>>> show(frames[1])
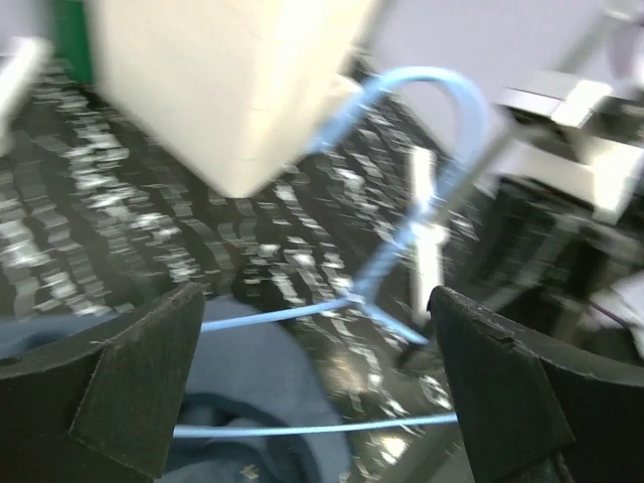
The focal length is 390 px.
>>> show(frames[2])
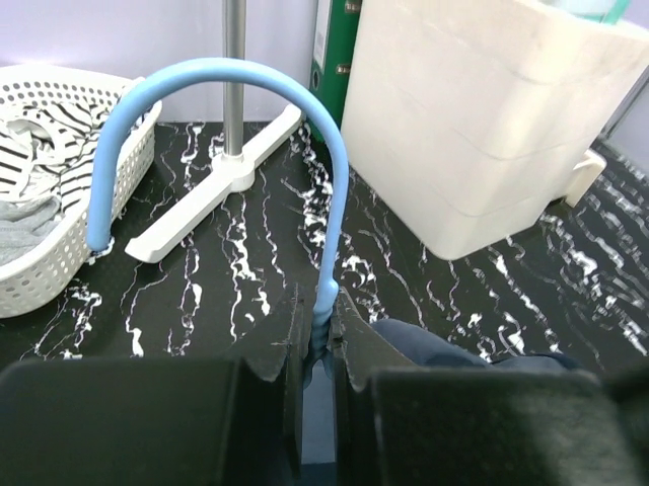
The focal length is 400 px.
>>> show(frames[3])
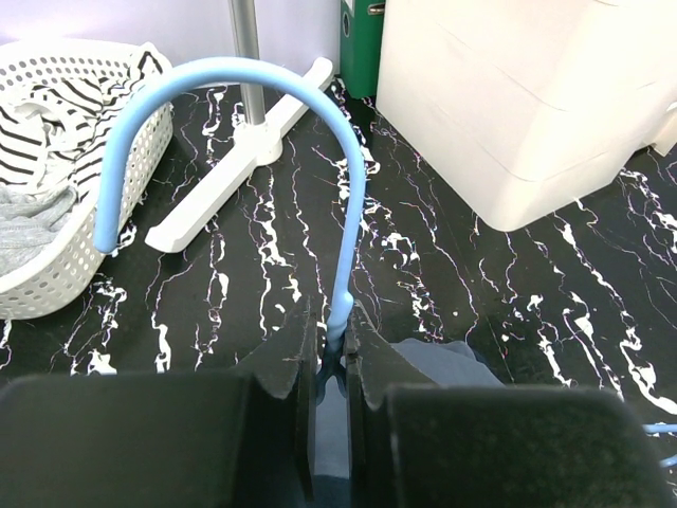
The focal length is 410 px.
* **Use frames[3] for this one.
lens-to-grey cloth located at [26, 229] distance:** 369 mm
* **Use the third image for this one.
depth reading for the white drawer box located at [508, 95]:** 356 mm
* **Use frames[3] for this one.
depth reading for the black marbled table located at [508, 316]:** 390 mm
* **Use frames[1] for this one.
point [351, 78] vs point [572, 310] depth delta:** 603 mm
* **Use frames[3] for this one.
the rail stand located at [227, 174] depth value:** 460 mm
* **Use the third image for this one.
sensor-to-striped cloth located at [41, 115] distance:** 471 mm
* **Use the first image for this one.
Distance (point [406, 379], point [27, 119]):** 578 mm
